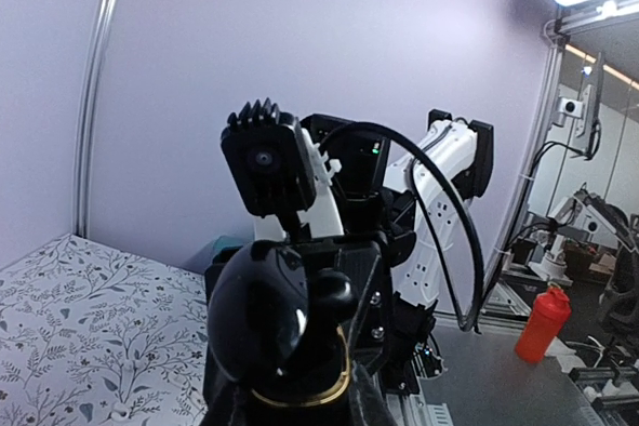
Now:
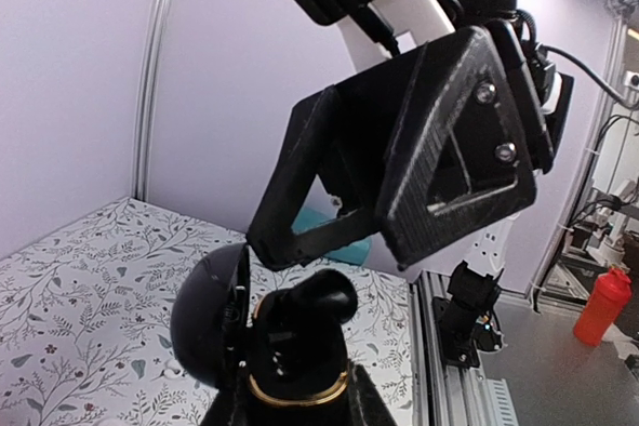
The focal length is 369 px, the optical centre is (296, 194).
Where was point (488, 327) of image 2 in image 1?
[427, 352]
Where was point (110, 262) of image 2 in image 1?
[54, 303]
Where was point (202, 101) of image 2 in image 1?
[139, 137]
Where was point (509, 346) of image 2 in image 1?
[450, 370]
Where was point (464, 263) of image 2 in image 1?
[397, 293]
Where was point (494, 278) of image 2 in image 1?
[426, 308]
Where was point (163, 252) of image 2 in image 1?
[105, 292]
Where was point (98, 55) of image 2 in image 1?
[37, 93]
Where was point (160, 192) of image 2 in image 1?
[101, 228]
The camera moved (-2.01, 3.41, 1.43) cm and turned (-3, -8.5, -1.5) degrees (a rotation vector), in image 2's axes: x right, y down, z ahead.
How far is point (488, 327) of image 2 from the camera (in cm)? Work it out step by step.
Same point in image 1: (427, 352)
Lens distortion: too large to triangulate
Estimated depth ≈ 61.0 cm
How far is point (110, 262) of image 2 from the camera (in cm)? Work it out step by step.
Same point in image 1: (54, 303)
Lens distortion: too large to triangulate
Estimated depth ≈ 60.3 cm
